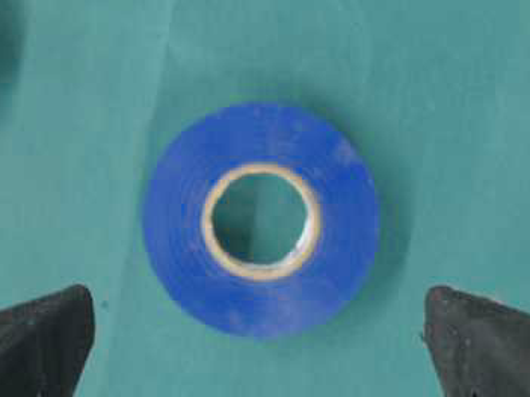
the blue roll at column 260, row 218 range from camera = 31 centimeters
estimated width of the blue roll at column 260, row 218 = 7 centimeters
